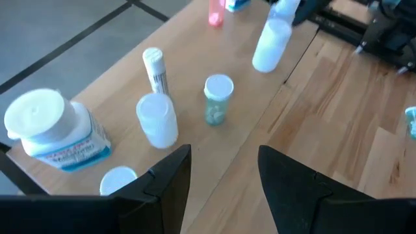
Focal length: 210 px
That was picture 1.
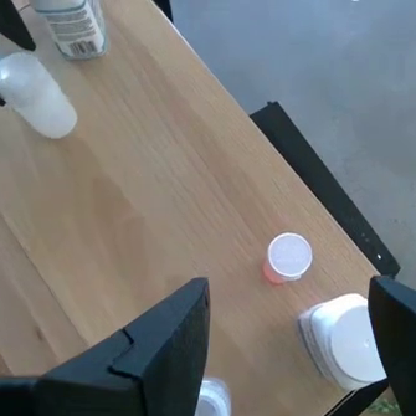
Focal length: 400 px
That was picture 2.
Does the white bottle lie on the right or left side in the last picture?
left
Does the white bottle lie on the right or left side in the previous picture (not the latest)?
left
